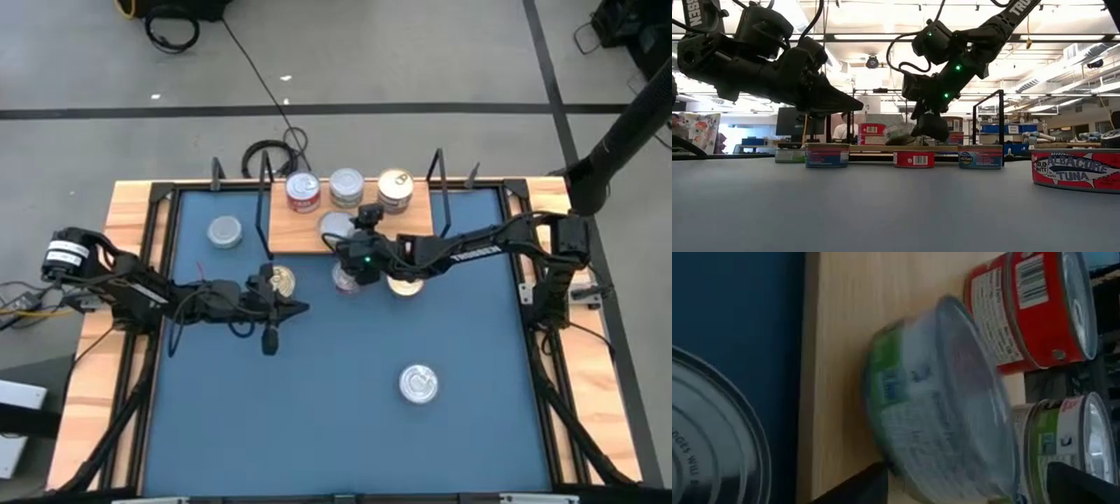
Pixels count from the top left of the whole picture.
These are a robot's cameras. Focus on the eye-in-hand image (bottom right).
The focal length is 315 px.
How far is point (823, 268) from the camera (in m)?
0.128
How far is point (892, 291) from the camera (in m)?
0.158
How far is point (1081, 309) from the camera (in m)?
0.200
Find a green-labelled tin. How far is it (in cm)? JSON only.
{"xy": [935, 402], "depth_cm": 10.8}
